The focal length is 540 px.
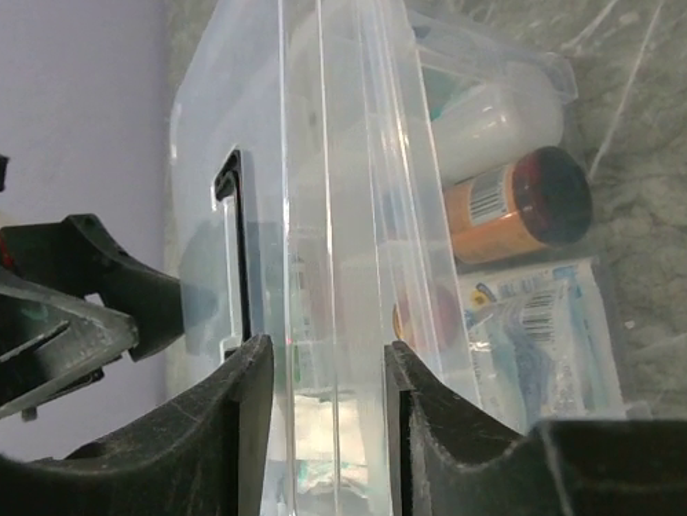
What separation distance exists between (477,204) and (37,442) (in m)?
0.777

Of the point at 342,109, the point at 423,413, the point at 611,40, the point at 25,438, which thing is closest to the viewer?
the point at 423,413

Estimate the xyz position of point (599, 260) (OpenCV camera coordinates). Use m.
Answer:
(0.119, 0.001, 0.250)

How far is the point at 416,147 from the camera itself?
0.585 ft

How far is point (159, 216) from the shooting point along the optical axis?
83.8 centimetres

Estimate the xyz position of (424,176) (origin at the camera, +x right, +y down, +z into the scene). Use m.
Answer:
(0.026, -0.026, 0.177)

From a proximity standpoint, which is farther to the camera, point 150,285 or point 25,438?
point 25,438

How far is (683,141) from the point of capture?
221 millimetres

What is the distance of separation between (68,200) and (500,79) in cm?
70.1

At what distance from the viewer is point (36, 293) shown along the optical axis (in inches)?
9.84

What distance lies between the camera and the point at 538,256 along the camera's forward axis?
26.0 centimetres

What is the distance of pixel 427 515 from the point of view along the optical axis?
0.073 m

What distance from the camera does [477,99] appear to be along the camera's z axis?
0.255 metres

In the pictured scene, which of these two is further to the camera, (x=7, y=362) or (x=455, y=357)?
(x=7, y=362)

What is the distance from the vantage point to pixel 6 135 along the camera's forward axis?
727 millimetres

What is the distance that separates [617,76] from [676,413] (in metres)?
0.151

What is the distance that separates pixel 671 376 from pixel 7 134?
80.2 centimetres

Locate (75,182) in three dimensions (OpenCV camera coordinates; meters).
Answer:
(-0.380, -0.107, 0.774)

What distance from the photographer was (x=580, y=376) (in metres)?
0.231

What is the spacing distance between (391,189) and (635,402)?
0.510 feet

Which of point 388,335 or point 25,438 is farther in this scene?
point 25,438

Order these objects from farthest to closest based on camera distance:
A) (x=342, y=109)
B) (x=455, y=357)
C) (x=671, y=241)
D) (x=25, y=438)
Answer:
1. (x=25, y=438)
2. (x=671, y=241)
3. (x=342, y=109)
4. (x=455, y=357)
